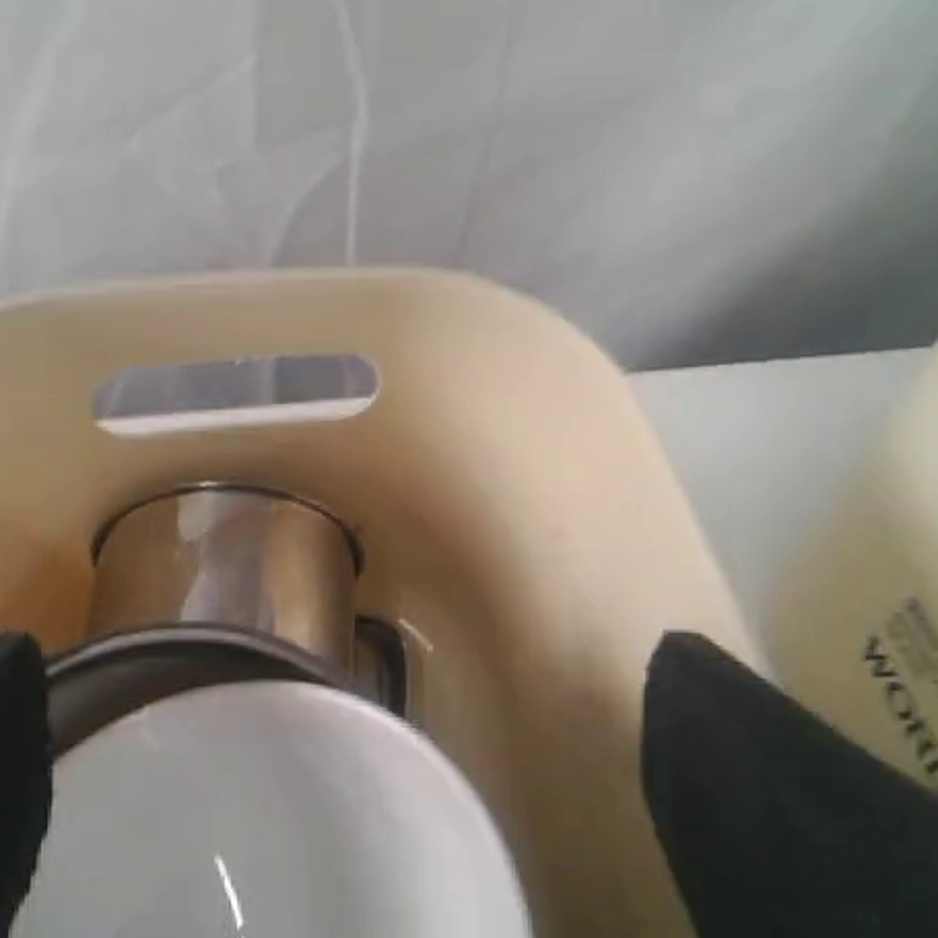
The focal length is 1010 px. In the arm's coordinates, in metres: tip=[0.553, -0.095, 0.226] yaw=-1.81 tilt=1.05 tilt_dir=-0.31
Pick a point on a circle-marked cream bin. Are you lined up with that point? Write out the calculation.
Circle-marked cream bin: at (885, 605)
Spot straight below the gripper: (284, 926)
Offset right in the image ≈ 0.168 m
Offset up in the image ≈ 0.095 m
Image right, in the arm's axes = (cos(yaw), sin(yaw)) = (cos(-1.81), sin(-1.81)) = (-0.237, -0.972)
Image up, in the arm's axes = (-sin(yaw), cos(yaw)) = (0.972, -0.237)
Move = offset right × image right + offset up × image up = 0.168 × (-0.237, -0.972) + 0.095 × (0.972, -0.237) = (0.053, -0.186) m
New position = tip + move = (0.553, -0.095) + (0.053, -0.186) = (0.606, -0.281) m
Length of the move = √(0.053² + (-0.186)²) = 0.193 m
Lined up (within 0.02 m)? 0.193 ≥ 0.02, so no
